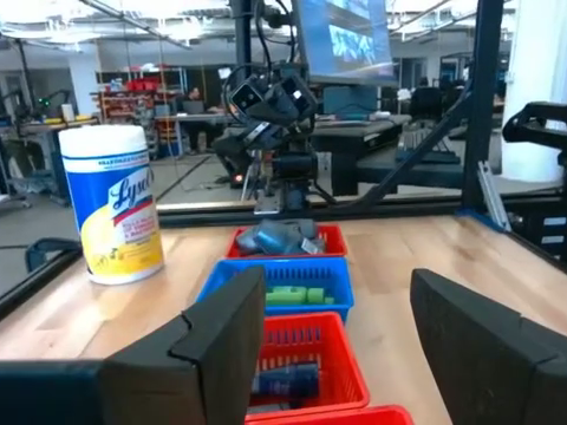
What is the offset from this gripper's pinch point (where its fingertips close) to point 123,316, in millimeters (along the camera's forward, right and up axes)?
(278, -175, -84)

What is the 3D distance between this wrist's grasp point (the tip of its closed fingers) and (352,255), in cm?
38.3

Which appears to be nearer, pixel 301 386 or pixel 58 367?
pixel 58 367

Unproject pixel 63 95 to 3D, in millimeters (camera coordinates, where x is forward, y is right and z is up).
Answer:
(3882, -2169, 1161)

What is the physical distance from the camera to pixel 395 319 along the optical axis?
356 millimetres

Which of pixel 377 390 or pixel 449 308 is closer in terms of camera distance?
pixel 449 308

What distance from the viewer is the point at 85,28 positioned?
3.909 m

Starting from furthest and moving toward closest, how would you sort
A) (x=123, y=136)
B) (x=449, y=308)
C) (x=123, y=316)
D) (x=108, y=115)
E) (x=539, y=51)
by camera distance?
(x=108, y=115), (x=539, y=51), (x=123, y=136), (x=123, y=316), (x=449, y=308)

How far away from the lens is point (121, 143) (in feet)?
1.521

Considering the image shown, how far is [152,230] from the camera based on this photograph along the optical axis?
48.9 cm

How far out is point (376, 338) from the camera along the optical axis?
33.4cm

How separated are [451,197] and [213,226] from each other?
415 mm

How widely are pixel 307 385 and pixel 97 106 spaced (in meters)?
4.445

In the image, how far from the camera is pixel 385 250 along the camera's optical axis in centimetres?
48.9

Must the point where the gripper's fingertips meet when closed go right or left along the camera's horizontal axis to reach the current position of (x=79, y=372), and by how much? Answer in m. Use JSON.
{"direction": "left", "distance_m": 0.035}

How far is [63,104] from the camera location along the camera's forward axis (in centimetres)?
389.7

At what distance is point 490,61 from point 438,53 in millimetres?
3277

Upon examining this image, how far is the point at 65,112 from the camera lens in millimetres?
3844

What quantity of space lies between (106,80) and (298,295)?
4.417 meters

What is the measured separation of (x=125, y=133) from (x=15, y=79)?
4.590 meters

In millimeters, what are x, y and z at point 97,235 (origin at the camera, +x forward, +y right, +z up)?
(458, -217, -27)

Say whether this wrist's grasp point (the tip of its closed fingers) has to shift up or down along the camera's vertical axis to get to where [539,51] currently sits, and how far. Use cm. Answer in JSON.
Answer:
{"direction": "up", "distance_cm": 128.9}

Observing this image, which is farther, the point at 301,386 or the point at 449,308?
the point at 301,386

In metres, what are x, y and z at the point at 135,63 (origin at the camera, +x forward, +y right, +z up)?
(4.068, -1.538, 1.558)

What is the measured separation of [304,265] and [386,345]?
0.393 feet

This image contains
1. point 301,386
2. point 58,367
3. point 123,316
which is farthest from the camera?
point 123,316

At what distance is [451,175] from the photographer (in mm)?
771
